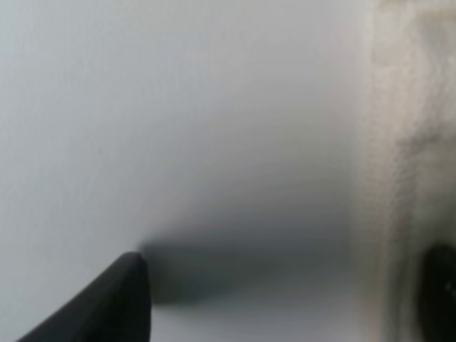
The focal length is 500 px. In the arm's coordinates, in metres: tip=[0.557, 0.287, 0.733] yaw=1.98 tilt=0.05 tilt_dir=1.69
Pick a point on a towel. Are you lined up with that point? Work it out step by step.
Towel: at (443, 112)
Where the gripper would land: (279, 261)
Gap right in the picture ≈ 0.034 m
Gap up in the picture ≈ 0.042 m
Picture right, in the arm's axes = (cos(yaw), sin(yaw)) = (cos(1.98), sin(1.98)) = (-0.398, 0.917)
Picture up, in the arm's axes = (-sin(yaw), cos(yaw)) = (-0.917, -0.398)
Move = gap right * picture right + gap up * picture up = 0.034 * (-0.398, 0.917) + 0.042 * (-0.917, -0.398) = (-0.052, 0.014) m
Goal = tip + move = (0.557, 0.287) + (-0.052, 0.014) = (0.505, 0.301) m
Length of the move = sqrt((-0.052)^2 + 0.014^2) = 0.054 m
Lined up (within 0.02 m)? 0.054 >= 0.02, so no
